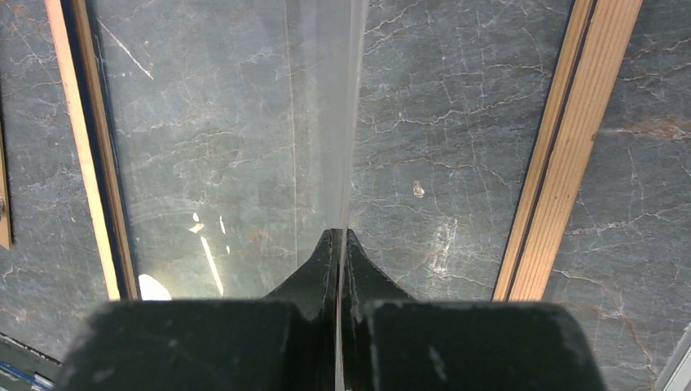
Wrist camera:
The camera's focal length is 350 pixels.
The depth gap between the spot at (499, 221) and the farther spot at (36, 28) is 74 mm.
Measured in 3D, the distance from the spot at (295, 169) to the spot at (36, 28) is 239 mm.
Seen from the camera, the spot at (133, 154) lies at a depth of 279 mm.
The range from the camera to the spot at (295, 169) is 232 mm.
The offset in depth of the spot at (280, 252) relative to the spot at (300, 109) is 43 mm.
From the lens, the spot at (36, 41) is about 276 mm away.
